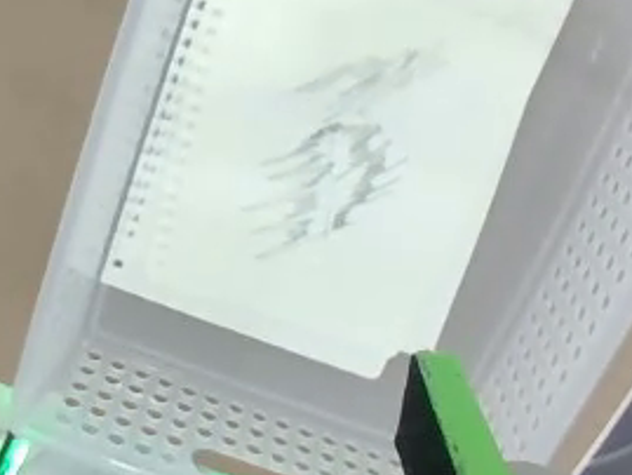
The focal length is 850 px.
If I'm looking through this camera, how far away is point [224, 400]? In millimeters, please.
Looks like 404 mm.

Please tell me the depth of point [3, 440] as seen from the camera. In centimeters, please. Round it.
I'd say 59 cm.

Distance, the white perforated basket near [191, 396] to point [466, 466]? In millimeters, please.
Looks like 299 mm.

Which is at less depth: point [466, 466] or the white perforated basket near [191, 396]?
It looks like point [466, 466] is nearer.

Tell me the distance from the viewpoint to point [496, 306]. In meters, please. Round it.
It's roughly 0.39 m from the lens.

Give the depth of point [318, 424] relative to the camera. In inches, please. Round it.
Estimated at 16 in.

